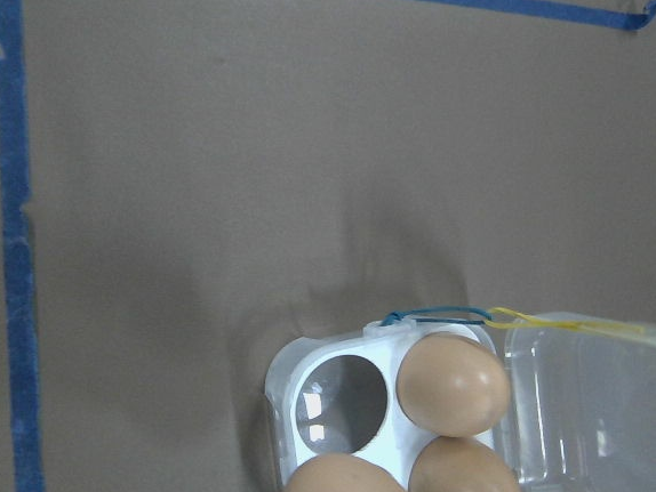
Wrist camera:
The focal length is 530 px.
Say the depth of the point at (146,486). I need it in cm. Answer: 22.0 cm or so.
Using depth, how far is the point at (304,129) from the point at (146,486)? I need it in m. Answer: They're about 0.171 m apart.
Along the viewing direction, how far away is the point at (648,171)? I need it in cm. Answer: Maybe 34.2 cm.
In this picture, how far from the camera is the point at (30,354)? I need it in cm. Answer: Approximately 20.3 cm.
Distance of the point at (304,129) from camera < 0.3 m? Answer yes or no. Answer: Yes.
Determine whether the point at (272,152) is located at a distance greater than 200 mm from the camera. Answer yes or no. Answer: Yes.
